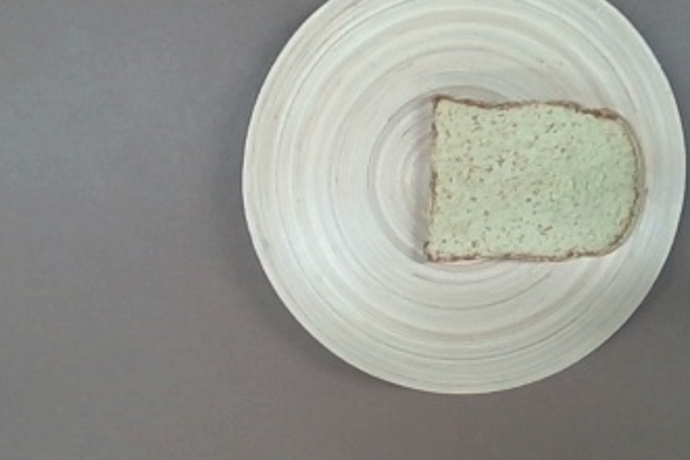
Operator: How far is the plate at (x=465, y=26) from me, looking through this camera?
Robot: About 55.3 cm.
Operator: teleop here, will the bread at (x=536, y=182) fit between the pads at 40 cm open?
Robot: Yes.
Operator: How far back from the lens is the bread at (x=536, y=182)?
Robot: About 55.8 cm.
